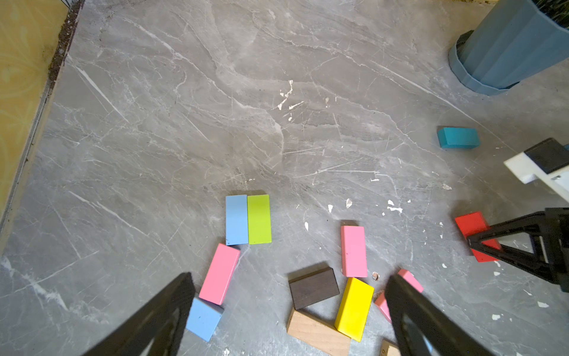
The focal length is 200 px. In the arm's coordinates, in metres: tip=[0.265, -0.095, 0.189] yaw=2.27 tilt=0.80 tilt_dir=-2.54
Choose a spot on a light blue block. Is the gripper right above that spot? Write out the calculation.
Light blue block: pixel (236, 202)
Spot straight below the gripper: (272, 258)
Offset right in the image ≈ -0.052 m
Offset up in the image ≈ 0.067 m
Image right, in the arm's axes = (cos(yaw), sin(yaw)) = (cos(2.27), sin(2.27)) = (-0.644, 0.765)
Image up, in the arm's axes = (-sin(yaw), cos(yaw)) = (-0.765, -0.644)
Move = offset right · image right + offset up · image up = -0.052 · (-0.644, 0.765) + 0.067 · (-0.765, -0.644) = (-0.018, -0.083) m
Goal = tip + move = (0.265, -0.095) + (-0.018, -0.083) = (0.247, -0.178) m
Distance to move = √((-0.018)² + (-0.083)²) = 0.085 m
Lined up (within 0.02 m)? 0.085 ≥ 0.02, so no
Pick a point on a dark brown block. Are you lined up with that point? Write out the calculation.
Dark brown block: pixel (313, 287)
Spot straight below the gripper: (272, 258)
Offset right in the image ≈ 0.050 m
Offset up in the image ≈ -0.032 m
Image right, in the arm's axes = (cos(yaw), sin(yaw)) = (cos(2.27), sin(2.27)) = (-0.644, 0.765)
Image up, in the arm's axes = (-sin(yaw), cos(yaw)) = (-0.765, -0.644)
Move = offset right · image right + offset up · image up = 0.050 · (-0.644, 0.765) + (-0.032) · (-0.765, -0.644) = (-0.008, 0.059) m
Goal = tip + move = (0.265, -0.095) + (-0.008, 0.059) = (0.257, -0.036) m
Distance to move = √((-0.008)² + 0.059²) = 0.060 m
Lined up (within 0.02 m)? 0.060 ≥ 0.02, so no
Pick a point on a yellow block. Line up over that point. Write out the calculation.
Yellow block: pixel (350, 319)
Spot straight below the gripper: (272, 258)
Offset right in the image ≈ 0.095 m
Offset up in the image ≈ -0.066 m
Image right, in the arm's axes = (cos(yaw), sin(yaw)) = (cos(2.27), sin(2.27)) = (-0.644, 0.765)
Image up, in the arm's axes = (-sin(yaw), cos(yaw)) = (-0.765, -0.644)
Move = offset right · image right + offset up · image up = 0.095 · (-0.644, 0.765) + (-0.066) · (-0.765, -0.644) = (-0.011, 0.115) m
Goal = tip + move = (0.265, -0.095) + (-0.011, 0.115) = (0.254, 0.020) m
Distance to move = √((-0.011)² + 0.115²) = 0.116 m
Already lined up (within 0.02 m)? 0.116 ≥ 0.02, so no
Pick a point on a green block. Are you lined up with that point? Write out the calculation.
Green block: pixel (257, 202)
Spot straight below the gripper: (272, 258)
Offset right in the image ≈ -0.023 m
Offset up in the image ≈ 0.068 m
Image right, in the arm's axes = (cos(yaw), sin(yaw)) = (cos(2.27), sin(2.27)) = (-0.644, 0.765)
Image up, in the arm's axes = (-sin(yaw), cos(yaw)) = (-0.765, -0.644)
Move = offset right · image right + offset up · image up = -0.023 · (-0.644, 0.765) + 0.068 · (-0.765, -0.644) = (-0.037, -0.061) m
Goal = tip + move = (0.265, -0.095) + (-0.037, -0.061) = (0.228, -0.156) m
Distance to move = √((-0.037)² + (-0.061)²) = 0.071 m
Lined up (within 0.02 m)? 0.071 ≥ 0.02, so no
